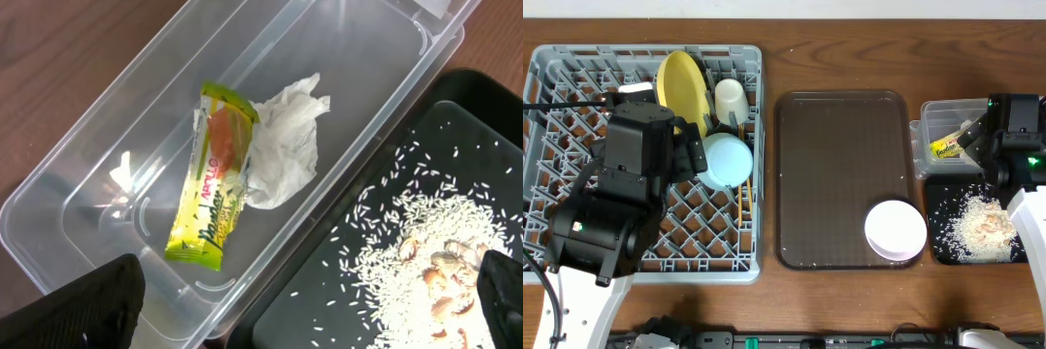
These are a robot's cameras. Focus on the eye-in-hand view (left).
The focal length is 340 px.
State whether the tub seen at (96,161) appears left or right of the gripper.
Left, I think.
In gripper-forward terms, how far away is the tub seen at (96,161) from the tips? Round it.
5 inches.
